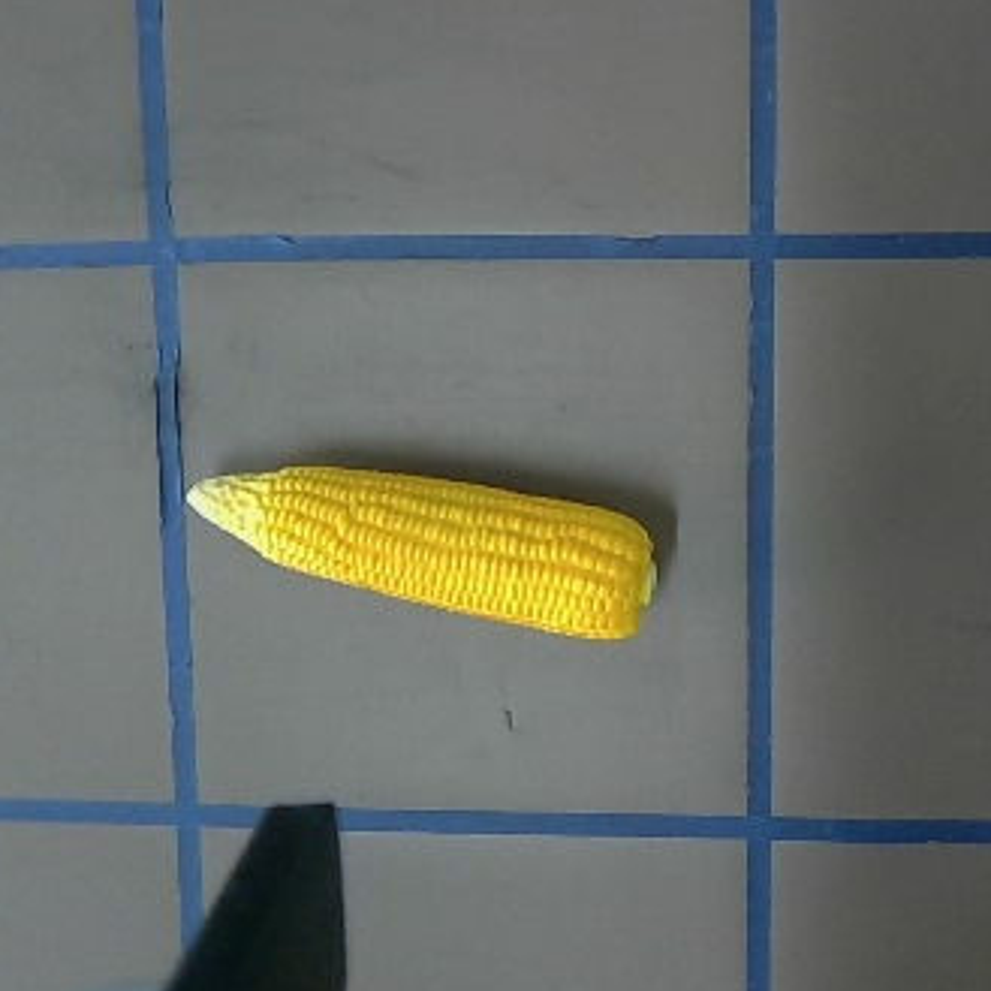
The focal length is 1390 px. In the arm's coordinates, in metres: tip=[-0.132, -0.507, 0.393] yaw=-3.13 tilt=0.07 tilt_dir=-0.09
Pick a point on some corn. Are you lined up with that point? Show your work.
Corn: at (540, 564)
Spot straight below the gripper: (752, 377)
Error right in the picture ≈ -0.078 m
Error up in the picture ≈ -0.064 m
Picture right, in the arm's axes = (cos(yaw), sin(yaw)) = (cos(-3.13), sin(-3.13)) = (-1.000, -0.012)
Picture up, in the arm's axes = (-sin(yaw), cos(yaw)) = (0.012, -1.000)
Move = error right · picture right + error up · picture up = -0.078 · (-1.000, -0.012) + (-0.064) · (0.012, -1.000) = (0.077, 0.065) m
Target = tip + move = (-0.132, -0.507) + (0.077, 0.065) = (-0.055, -0.442) m
Distance to move = √(0.077² + 0.065²) = 0.101 m
Lined up (within 0.02 m)? 0.101 ≥ 0.02, so no
